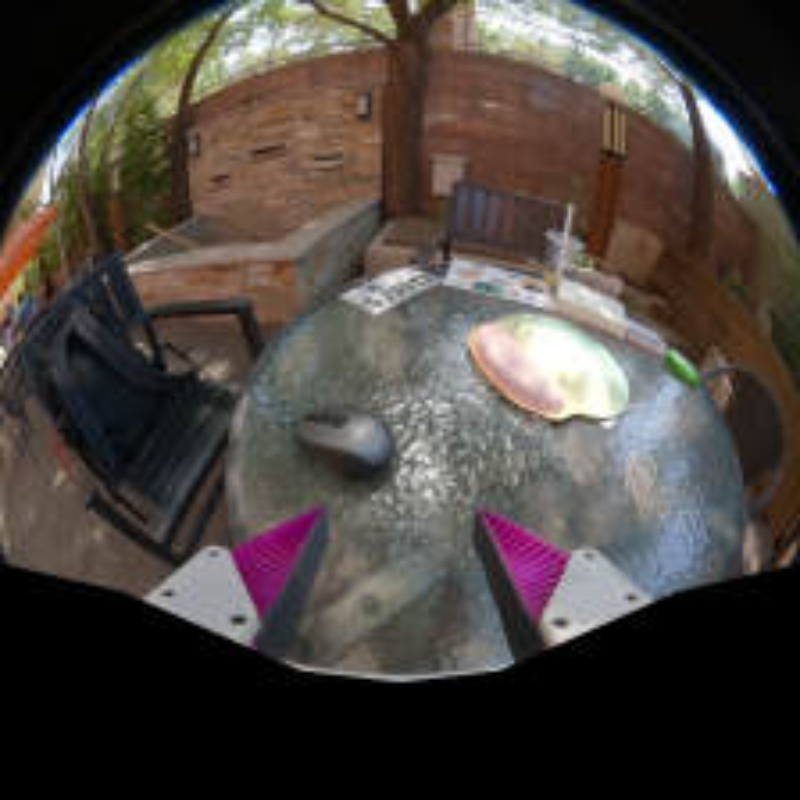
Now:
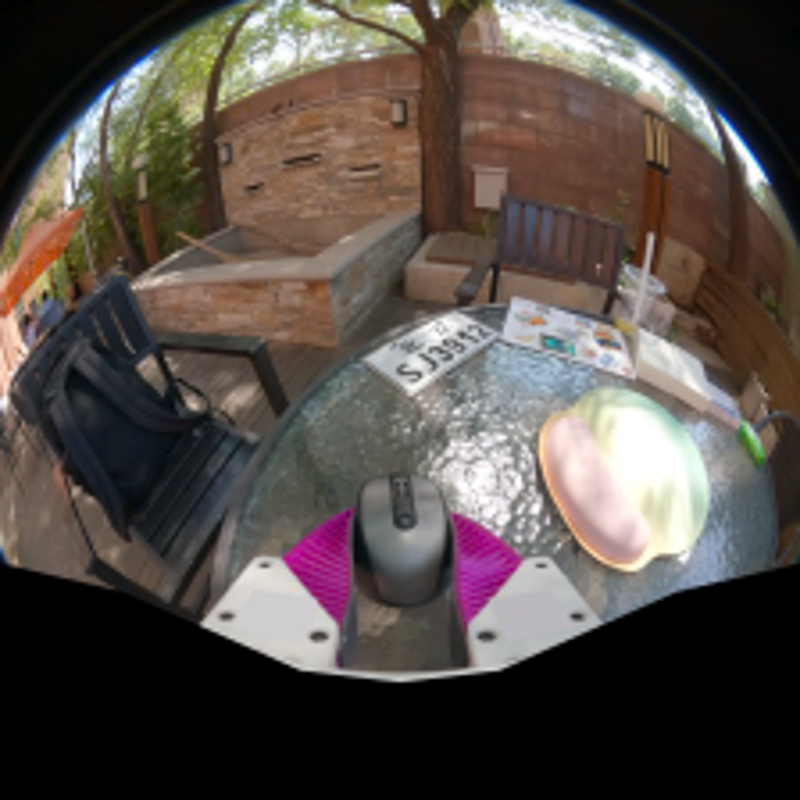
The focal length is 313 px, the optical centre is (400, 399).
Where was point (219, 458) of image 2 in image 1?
[206, 409]
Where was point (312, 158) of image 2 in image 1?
[278, 149]
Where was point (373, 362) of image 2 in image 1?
[344, 297]
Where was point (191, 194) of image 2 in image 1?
[160, 186]
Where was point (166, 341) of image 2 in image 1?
[154, 310]
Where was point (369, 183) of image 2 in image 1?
[331, 173]
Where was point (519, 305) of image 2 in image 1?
[460, 263]
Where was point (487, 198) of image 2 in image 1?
[443, 185]
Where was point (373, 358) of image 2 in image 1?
[344, 295]
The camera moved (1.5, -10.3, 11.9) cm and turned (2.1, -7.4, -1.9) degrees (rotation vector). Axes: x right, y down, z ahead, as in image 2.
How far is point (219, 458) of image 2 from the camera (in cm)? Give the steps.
In image 1: (206, 409)
Lens distortion: too large to triangulate
Estimated depth: about 63.9 cm
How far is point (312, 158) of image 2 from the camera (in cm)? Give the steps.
In image 1: (278, 149)
Lens distortion: too large to triangulate
Estimated depth: about 247.0 cm
